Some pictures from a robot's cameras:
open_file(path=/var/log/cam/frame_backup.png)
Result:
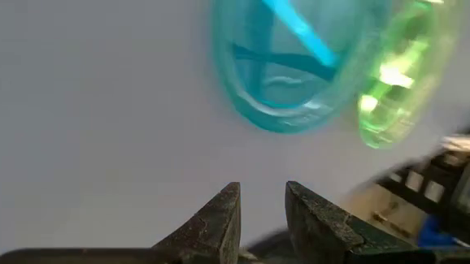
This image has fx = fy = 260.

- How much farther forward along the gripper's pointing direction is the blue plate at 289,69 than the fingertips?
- 10.1 cm
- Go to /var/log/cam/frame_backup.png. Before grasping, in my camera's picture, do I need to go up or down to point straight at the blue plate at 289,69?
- Up
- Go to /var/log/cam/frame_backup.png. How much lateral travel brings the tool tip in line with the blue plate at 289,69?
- Right 2.6 cm
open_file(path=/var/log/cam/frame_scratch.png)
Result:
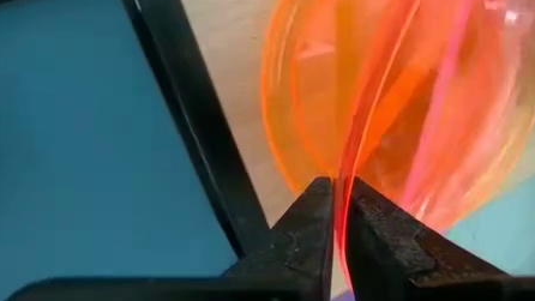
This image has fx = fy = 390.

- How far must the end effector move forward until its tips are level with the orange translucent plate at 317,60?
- 6.5 cm
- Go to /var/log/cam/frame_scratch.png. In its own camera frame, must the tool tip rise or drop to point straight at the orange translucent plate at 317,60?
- Up
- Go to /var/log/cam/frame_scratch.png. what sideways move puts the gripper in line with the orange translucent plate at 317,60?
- Left 0.6 cm
